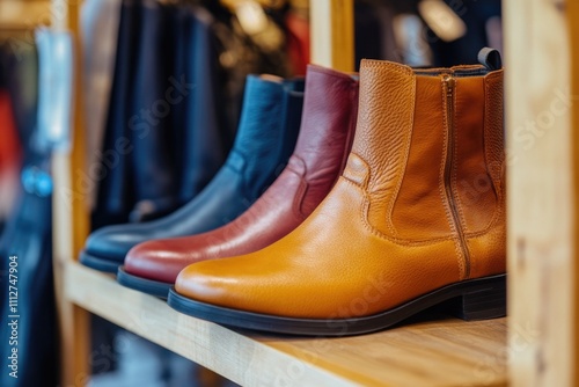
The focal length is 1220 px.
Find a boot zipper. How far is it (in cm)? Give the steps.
Location: (448, 169)
Edges: (446, 77), (467, 276)
Span in the image = √((467 − 446)² + (276 − 77)²) = 200 px
Physical span ≈ 14.9 cm
Depth = focal length × physical span / span in the image = 1220 × 14.9 / 200 = 90.9 cm
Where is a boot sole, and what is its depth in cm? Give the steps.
Location: (447, 298)
Edges: (169, 305), (505, 300)
Span in the image = √((505 − 169)² + (305 − 300)²) = 336 px
Physical span ≈ 24.9 cm
Depth = focal length × physical span / span in the image = 1220 × 24.9 / 336 = 90.4 cm
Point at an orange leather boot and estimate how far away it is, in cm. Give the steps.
Location: (383, 219)
Edges: (251, 328), (501, 117)
Span in the image = √((501 − 251)² + (328 − 117)²) = 327 px
Physical span ≈ 24.2 cm
Depth = focal length × physical span / span in the image = 1220 × 24.2 / 327 = 90.3 cm
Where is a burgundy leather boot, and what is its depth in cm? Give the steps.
Location: (275, 202)
Edges: (147, 292), (356, 109)
Span in the image = √((356 − 147)² + (292 − 109)²) = 278 px
Physical span ≈ 22.7 cm
Depth = focal length × physical span / span in the image = 1220 × 22.7 / 278 = 99.6 cm
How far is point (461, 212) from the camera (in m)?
0.929
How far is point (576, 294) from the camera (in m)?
0.723
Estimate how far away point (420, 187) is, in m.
0.915
